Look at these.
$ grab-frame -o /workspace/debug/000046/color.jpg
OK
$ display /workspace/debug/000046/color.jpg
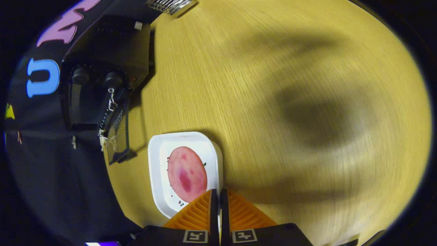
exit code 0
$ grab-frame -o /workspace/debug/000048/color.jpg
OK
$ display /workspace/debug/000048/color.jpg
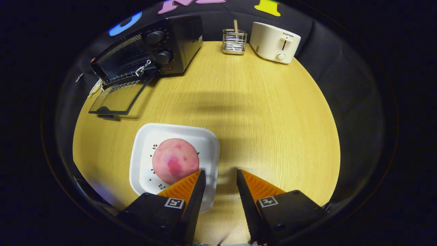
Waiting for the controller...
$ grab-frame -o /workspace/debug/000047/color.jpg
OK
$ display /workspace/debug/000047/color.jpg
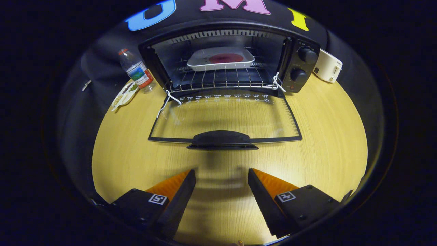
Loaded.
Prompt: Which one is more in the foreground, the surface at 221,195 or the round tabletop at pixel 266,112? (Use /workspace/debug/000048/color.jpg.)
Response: Going with the surface at 221,195.

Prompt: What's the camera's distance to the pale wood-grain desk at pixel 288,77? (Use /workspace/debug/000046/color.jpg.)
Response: Roughly 12.4 centimeters from the viewpoint.

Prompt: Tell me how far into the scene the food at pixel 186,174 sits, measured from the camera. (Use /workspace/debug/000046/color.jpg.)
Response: It's 18.6 centimeters away.

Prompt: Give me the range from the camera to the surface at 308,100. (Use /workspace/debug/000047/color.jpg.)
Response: The surface at 308,100 sits about 23.1 centimeters away.

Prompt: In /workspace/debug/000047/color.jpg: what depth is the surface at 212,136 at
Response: Estimated at 16.8 centimeters.

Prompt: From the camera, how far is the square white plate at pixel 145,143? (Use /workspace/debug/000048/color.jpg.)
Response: 17.1 centimeters from the camera.

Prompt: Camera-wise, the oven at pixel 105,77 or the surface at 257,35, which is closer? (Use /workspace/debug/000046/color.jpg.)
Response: Pretty sure it's the surface at 257,35.

